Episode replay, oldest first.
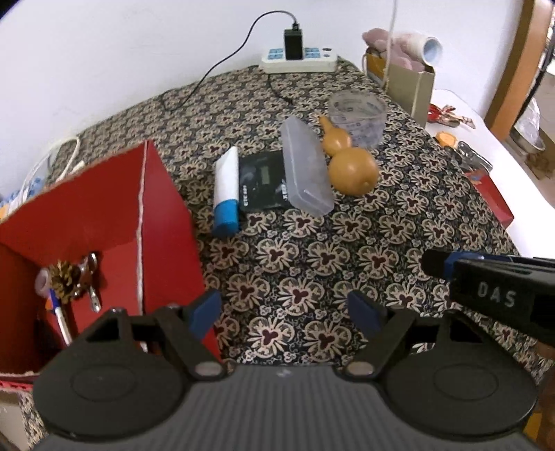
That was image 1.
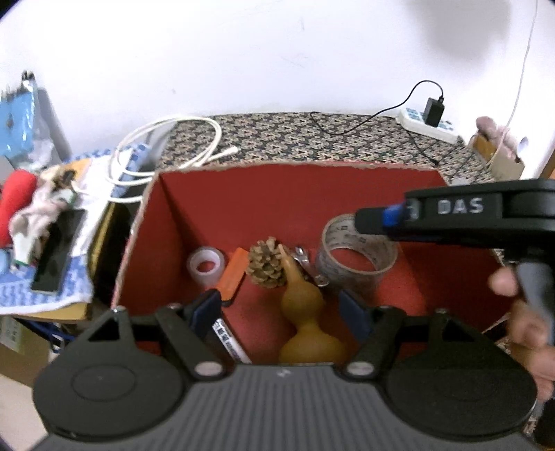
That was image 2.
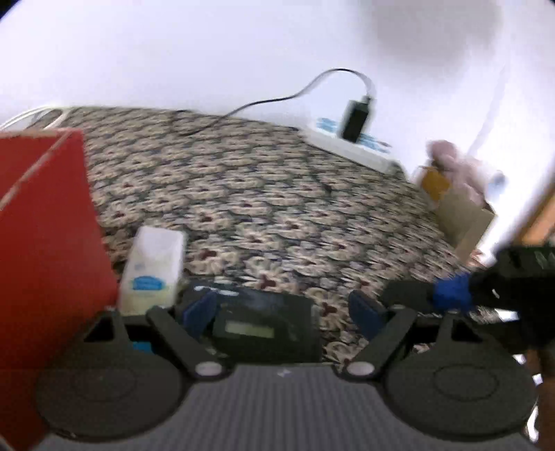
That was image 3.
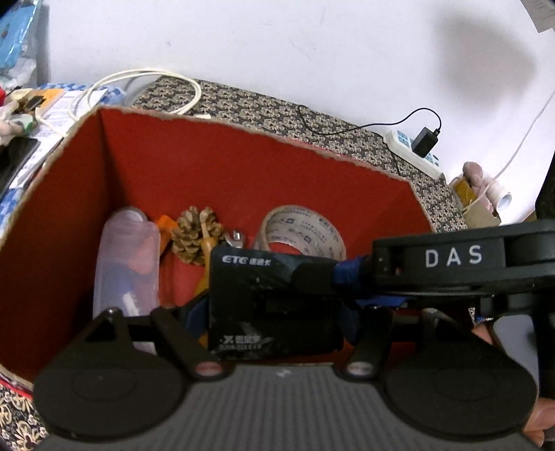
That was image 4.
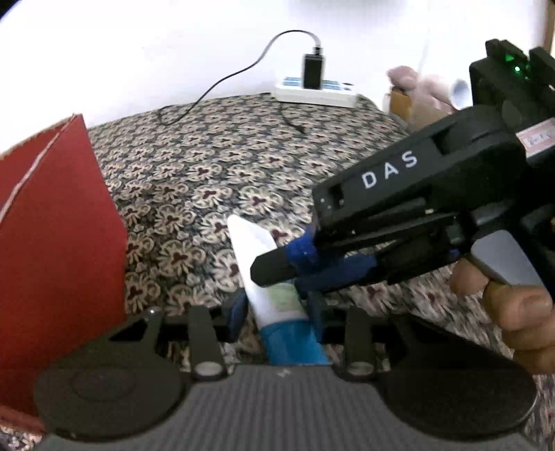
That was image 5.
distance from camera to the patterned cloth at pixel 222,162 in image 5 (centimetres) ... 30.7
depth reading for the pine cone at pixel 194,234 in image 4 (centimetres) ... 21.7
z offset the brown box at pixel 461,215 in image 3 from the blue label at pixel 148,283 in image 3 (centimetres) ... 20.2
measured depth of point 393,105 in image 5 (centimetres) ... 43.8
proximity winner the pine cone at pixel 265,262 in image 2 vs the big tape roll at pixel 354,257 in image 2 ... pine cone
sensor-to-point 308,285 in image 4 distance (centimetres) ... 13.9
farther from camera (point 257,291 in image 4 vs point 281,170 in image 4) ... point 281,170 in image 4
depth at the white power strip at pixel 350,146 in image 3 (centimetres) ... 41.4
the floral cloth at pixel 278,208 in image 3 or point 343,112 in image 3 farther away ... point 343,112 in image 3
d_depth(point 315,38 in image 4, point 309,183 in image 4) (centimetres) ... 19.8
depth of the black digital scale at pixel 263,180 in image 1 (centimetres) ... 29.5
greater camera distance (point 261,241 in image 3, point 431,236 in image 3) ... point 431,236 in image 3
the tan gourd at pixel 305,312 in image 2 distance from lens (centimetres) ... 22.3
